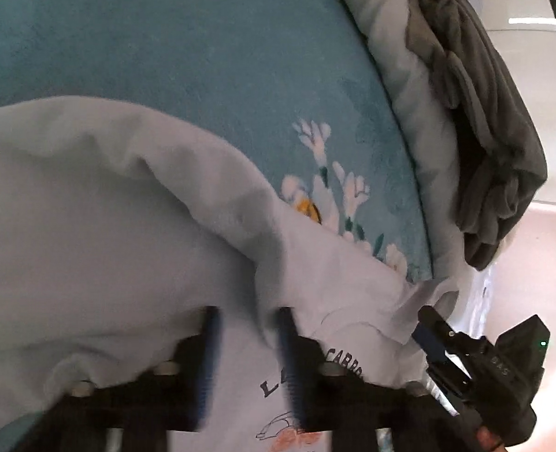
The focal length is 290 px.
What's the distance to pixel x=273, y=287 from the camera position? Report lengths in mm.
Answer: Depth: 127 millimeters.
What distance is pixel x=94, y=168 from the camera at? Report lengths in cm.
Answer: The camera is 8.5 centimeters from pixel x=94, y=168.
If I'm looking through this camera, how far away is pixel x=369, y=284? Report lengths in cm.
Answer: Around 19.9 centimeters.
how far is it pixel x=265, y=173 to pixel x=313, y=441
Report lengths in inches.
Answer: My estimate is 8.1 inches.
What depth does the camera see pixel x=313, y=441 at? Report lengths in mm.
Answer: Maybe 177 millimeters.
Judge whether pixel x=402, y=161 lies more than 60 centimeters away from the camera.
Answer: no
